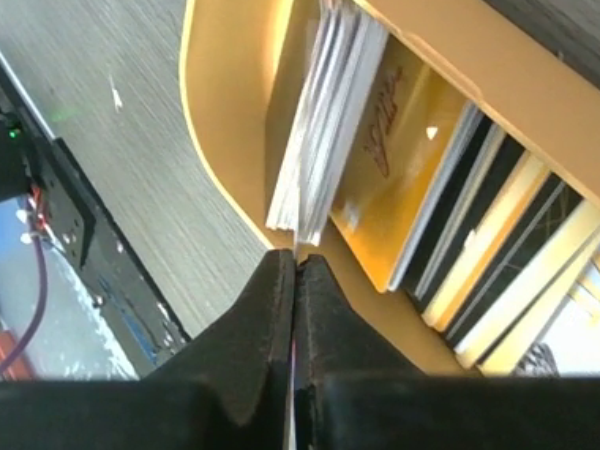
Camera-to-spot at <35, 191> range?
54.0cm
Camera-to-spot at <176, 117> range?
34.6cm
Camera-to-spot at <161, 123> range?
35.9cm
Camera-to-spot at <57, 119> range?
48.5cm
Camera-to-spot at <202, 363> range?
8.6cm
Camera-to-spot at <289, 288> range?
12.0cm
What's the length of the vector from the spot at <35, 191> to the spot at <57, 119>?
8.2cm
Let me know the depth of the spot at <228, 26>.
23.0cm
